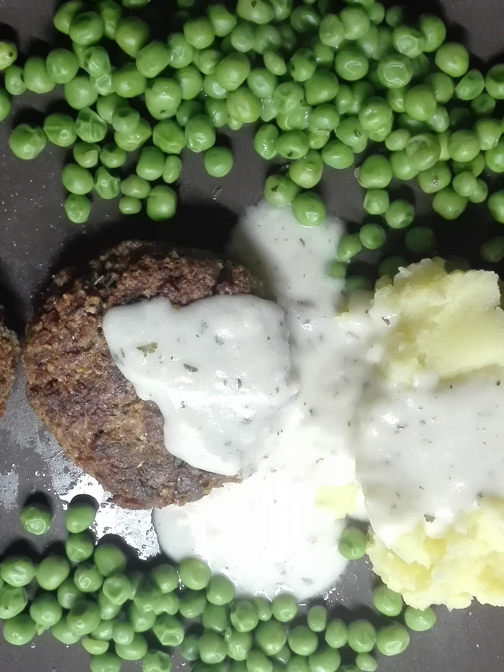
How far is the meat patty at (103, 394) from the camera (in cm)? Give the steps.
Edges: (139, 240), (139, 508)
Real span ≈ 7.5 cm
Span in the image = 508 - 240 = 268 px
Focal length ≈ 860 px
Depth = focal length * real span / span in the image = 860 * 7.5 / 268 = 24.1 cm
